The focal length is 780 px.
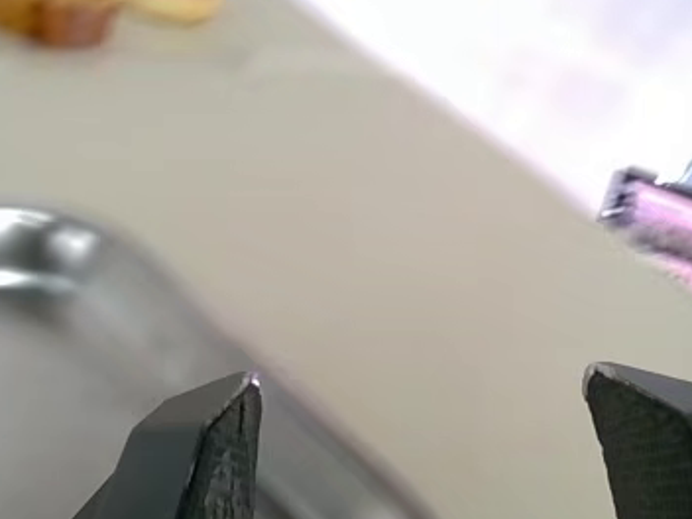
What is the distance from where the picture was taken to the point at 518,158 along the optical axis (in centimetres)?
67.6

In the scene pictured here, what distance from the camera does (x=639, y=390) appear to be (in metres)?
0.087

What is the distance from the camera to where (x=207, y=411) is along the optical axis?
0.266ft

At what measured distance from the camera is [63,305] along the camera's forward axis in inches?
10.98

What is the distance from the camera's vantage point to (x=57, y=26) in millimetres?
477

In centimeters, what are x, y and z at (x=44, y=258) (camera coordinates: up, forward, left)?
(0.0, 28.0, 10.8)

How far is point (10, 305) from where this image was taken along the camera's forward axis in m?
0.270

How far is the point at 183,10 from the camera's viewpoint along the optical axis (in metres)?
0.609

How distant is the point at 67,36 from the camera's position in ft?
1.586

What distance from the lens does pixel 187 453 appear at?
0.238 ft

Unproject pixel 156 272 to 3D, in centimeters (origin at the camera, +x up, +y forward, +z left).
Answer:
(-0.5, 28.6, 7.0)
